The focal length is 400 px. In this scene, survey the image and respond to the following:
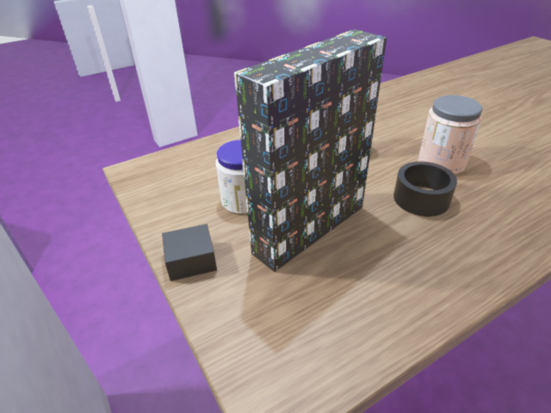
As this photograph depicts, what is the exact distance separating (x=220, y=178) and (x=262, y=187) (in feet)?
0.56

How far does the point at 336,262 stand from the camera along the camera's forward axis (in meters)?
0.61

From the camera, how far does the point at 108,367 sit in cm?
130.4

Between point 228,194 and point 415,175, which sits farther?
point 415,175

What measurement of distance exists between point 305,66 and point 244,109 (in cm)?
8.3

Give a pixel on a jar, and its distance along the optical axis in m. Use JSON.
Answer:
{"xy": [451, 132], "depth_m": 0.710}

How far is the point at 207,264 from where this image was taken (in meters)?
0.59

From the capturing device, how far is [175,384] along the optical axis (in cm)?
125.6

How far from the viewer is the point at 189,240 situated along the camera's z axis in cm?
59.4

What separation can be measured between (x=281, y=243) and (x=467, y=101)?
1.452ft

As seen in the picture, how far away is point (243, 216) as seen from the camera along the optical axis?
0.69 m

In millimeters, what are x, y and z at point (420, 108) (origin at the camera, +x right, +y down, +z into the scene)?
(354, -238, 987)

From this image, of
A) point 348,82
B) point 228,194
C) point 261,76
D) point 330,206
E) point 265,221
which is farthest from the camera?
point 228,194

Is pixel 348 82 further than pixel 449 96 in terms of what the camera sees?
No

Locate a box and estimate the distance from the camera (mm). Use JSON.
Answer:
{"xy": [307, 140], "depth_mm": 504}

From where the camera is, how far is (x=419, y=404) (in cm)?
118.8

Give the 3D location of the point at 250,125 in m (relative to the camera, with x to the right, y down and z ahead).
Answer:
(-0.028, -0.094, 0.466)

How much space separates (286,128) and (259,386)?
29.8 centimetres

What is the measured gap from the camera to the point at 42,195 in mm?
2026
